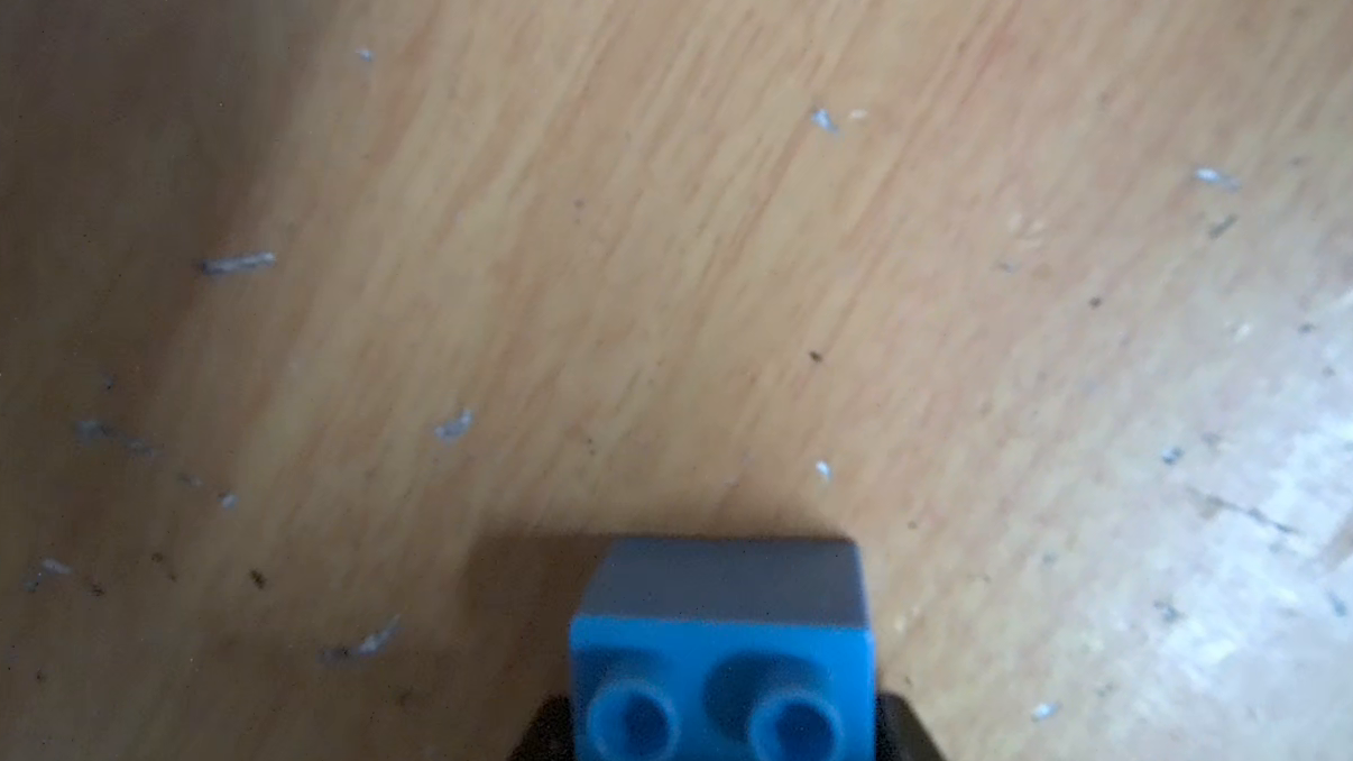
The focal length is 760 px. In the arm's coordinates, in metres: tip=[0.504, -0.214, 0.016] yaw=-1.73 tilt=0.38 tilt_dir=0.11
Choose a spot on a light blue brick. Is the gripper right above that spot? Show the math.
Light blue brick: pixel (724, 602)
Where the gripper would land: (707, 729)
Error right in the image ≈ 0.003 m
Error up in the image ≈ 0.023 m
Image right, in the arm's axes = (cos(yaw), sin(yaw)) = (cos(-1.73), sin(-1.73)) = (-0.159, -0.987)
Image up, in the arm's axes = (-sin(yaw), cos(yaw)) = (0.987, -0.159)
Move = error right × image right + error up × image up = 0.003 × (-0.159, -0.987) + 0.023 × (0.987, -0.159) = (0.022, -0.007) m
New position = tip + move = (0.504, -0.214) + (0.022, -0.007) = (0.526, -0.221) m
Distance to move = √(0.022² + (-0.007)²) = 0.023 m
Lined up (within 0.02 m)? 0.023 ≥ 0.02, so no
